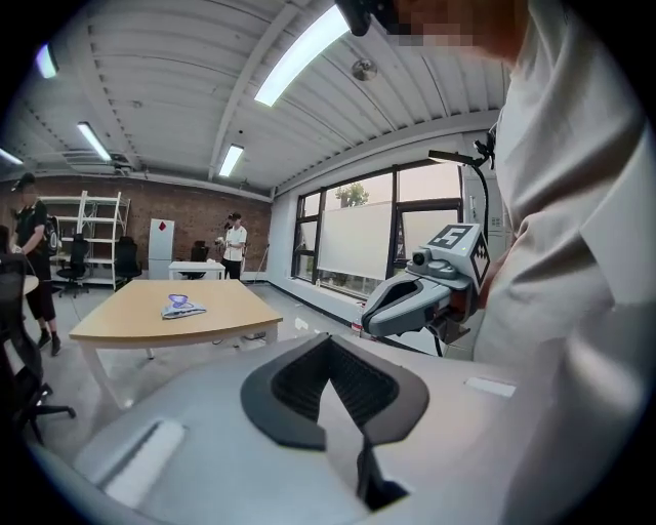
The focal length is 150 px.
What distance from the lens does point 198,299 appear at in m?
0.856

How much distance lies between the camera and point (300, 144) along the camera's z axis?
7.789 feet

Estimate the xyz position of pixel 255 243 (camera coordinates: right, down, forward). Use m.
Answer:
(-2.292, -0.537, 4.758)

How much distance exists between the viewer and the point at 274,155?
2.738 meters

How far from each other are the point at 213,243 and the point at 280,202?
233.2cm

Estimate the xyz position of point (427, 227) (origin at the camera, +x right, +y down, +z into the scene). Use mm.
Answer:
(1515, -489, 2025)

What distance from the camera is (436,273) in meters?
0.171

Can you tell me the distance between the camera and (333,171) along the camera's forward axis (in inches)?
114.27

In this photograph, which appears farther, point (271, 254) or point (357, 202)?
point (271, 254)

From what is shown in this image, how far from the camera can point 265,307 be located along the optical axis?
3.174 ft

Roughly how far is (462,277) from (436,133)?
2.474 meters

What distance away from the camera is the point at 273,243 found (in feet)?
15.688

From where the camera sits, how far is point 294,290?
12.239 feet

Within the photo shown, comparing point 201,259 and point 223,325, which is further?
point 201,259

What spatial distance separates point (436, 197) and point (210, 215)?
17.020ft

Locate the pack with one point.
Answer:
(182, 307)

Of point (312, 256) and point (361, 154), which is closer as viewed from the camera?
point (361, 154)

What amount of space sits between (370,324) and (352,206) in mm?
3073
